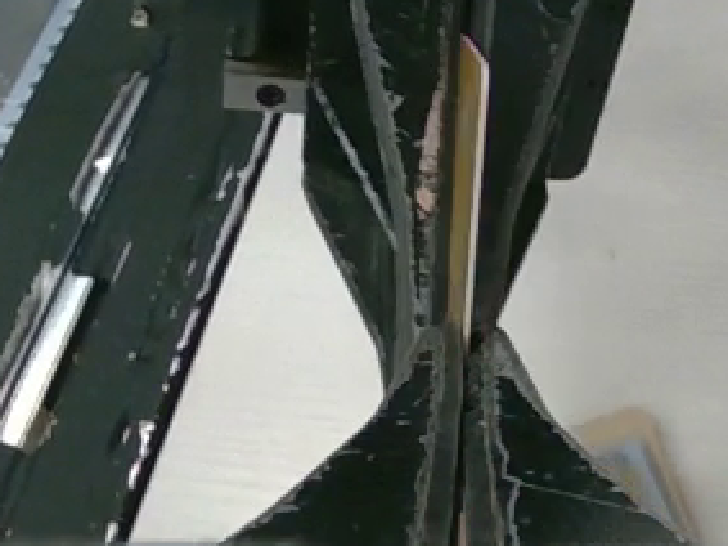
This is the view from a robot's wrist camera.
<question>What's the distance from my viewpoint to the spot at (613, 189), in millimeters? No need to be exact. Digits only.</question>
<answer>399</answer>
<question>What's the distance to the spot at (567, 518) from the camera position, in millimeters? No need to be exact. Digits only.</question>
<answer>83</answer>
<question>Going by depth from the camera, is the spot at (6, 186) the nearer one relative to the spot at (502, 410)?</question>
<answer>No</answer>
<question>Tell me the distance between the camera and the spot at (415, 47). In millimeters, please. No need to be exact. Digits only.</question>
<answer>175</answer>
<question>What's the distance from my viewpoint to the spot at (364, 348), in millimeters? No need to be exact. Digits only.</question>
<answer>393</answer>
